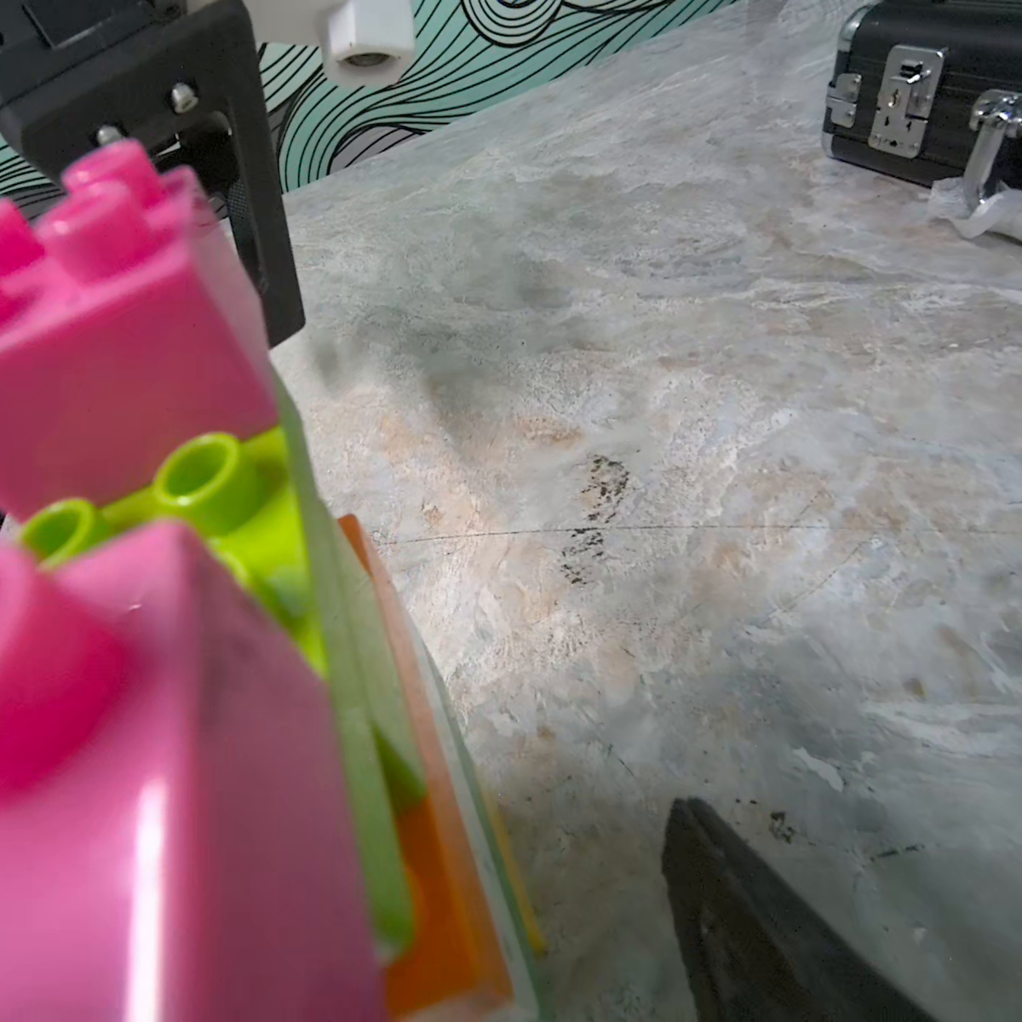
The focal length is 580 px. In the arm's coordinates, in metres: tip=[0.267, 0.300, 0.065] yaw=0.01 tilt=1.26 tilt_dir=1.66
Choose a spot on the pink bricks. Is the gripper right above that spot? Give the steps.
Pink bricks: pixel (91, 374)
Spot straight below the gripper: (490, 922)
Offset right in the picture ≈ -0.018 m
Offset up in the picture ≈ 0.018 m
Picture right, in the arm's axes = (cos(yaw), sin(yaw)) = (cos(0.01), sin(0.01)) = (1.000, 0.010)
Picture up, in the arm's axes = (-sin(yaw), cos(yaw)) = (-0.010, 1.000)
Move = offset right * picture right + offset up * picture up = -0.018 * (1.000, 0.010) + 0.018 * (-0.010, 1.000) = (-0.018, 0.018) m
New position = tip + move = (0.267, 0.300) + (-0.018, 0.018) = (0.249, 0.318) m
Distance to move = sqrt((-0.018)^2 + 0.018^2) = 0.025 m
Lined up (within 0.02 m)? 0.025 >= 0.02, so no
